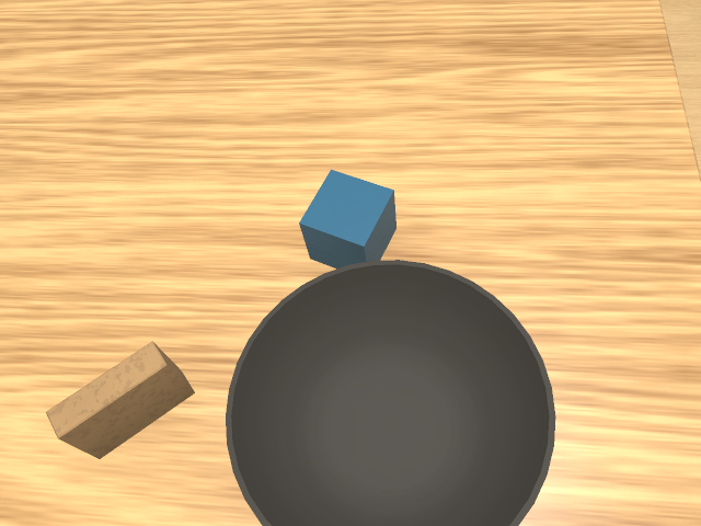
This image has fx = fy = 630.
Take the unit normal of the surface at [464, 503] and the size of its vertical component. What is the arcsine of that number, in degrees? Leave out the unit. 46
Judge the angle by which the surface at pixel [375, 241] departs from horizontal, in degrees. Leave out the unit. 90
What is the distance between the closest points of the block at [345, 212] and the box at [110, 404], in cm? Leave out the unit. 11
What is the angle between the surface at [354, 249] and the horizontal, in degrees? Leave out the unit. 89
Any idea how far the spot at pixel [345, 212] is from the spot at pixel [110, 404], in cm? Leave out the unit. 17
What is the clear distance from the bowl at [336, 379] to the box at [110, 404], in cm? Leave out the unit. 4
